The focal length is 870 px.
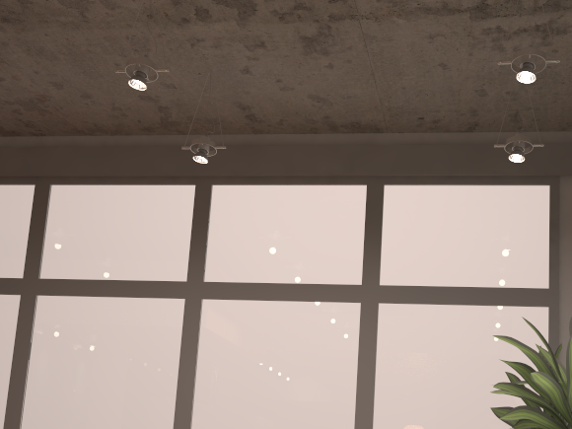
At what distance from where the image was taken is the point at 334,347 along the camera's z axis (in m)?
4.76

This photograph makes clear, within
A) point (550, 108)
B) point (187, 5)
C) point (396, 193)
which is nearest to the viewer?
point (187, 5)

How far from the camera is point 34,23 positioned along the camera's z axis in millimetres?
4203

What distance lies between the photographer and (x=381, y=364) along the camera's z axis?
15.3ft

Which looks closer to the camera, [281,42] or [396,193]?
[281,42]

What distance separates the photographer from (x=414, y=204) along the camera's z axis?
16.1 ft

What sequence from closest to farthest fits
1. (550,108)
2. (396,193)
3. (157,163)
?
1. (550,108)
2. (396,193)
3. (157,163)

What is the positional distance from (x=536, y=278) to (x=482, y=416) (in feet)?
2.64

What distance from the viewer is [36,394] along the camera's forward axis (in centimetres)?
505

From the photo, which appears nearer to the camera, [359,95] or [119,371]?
[359,95]

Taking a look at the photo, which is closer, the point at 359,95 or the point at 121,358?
the point at 359,95

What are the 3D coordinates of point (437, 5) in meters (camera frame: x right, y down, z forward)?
(0.64, -0.88, 3.75)

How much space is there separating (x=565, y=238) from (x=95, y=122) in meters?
2.79

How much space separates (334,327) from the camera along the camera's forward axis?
479 centimetres

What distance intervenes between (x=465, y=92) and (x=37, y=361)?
9.38ft

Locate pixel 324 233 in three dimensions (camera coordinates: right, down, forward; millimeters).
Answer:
(223, 108, 4974)

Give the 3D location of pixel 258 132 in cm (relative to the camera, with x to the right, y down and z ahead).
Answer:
(-16, -48, 523)

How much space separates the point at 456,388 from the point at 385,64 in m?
1.72

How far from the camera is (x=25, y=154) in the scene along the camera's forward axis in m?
5.49

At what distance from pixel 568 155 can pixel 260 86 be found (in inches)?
67.7

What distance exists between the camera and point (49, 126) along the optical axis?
5404 millimetres

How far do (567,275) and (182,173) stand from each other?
2.28m

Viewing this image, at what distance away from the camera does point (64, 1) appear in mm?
3995
